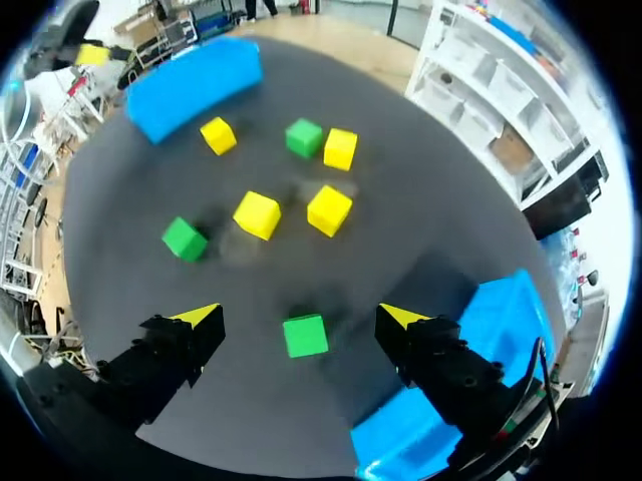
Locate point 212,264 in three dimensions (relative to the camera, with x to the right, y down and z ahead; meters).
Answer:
(-0.096, 0.029, 0.195)

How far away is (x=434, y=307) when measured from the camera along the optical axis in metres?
0.176

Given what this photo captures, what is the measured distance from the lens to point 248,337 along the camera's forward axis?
0.172 meters

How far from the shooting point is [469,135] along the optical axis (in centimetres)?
95.4

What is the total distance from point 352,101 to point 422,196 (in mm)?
175

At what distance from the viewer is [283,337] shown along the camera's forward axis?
17.2cm

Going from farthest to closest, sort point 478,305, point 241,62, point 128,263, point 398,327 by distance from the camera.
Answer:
point 241,62, point 128,263, point 478,305, point 398,327

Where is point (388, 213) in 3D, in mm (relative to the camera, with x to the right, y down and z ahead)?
(82, -21, 208)

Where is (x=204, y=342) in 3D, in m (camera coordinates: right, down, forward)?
(-0.045, 0.046, 0.074)

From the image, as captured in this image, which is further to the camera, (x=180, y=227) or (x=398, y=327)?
(x=180, y=227)

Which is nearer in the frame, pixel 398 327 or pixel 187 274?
pixel 398 327

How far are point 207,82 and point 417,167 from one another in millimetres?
320

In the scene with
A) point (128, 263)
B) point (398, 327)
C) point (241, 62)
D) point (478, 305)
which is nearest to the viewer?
point (398, 327)

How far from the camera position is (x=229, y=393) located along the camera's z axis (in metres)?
0.153

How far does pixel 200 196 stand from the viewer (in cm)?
22.0

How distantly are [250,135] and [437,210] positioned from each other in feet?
0.807

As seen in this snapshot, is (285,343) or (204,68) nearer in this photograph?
(285,343)

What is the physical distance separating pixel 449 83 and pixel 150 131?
56.98 inches

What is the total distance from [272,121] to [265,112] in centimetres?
2.5

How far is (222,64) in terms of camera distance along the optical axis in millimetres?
219

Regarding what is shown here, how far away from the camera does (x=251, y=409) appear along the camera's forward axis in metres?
0.148

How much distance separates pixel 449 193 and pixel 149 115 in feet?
1.368

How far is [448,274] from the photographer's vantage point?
0.186 meters
